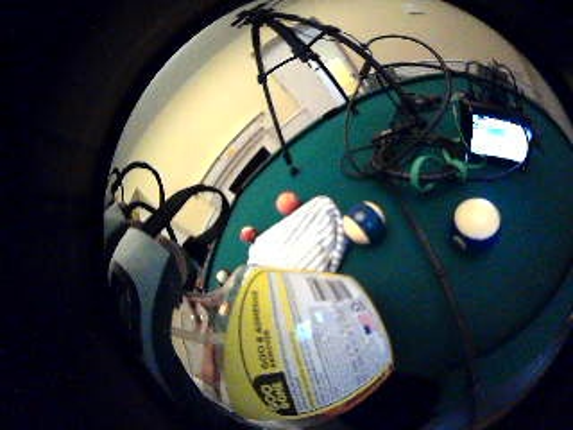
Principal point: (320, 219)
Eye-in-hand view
Input: Which is nearer to us in this shot, the point at (305,146) or the point at (239,246)?
Output: point at (239,246)
Input: The point at (274,147) or the point at (283,194): which one is farther away from the camera?
Output: point at (274,147)
Input: 100 centimeters — is the point at (267,140) closer than that to the camera? Yes or no?
Output: No.
Input: What's the depth to the point at (393,233)? I need it in cm. No need to be exact. Leave out the unit.
Output: 18
Input: At what distance from the camera does the point at (419,178) appear? I need it in cm. No need to be exact. Leave out the unit.
Output: 15
Input: distance the point at (283,194) and the point at (305,146)
I need it in cm. No need to be exact. Leave out the unit.
Output: 52
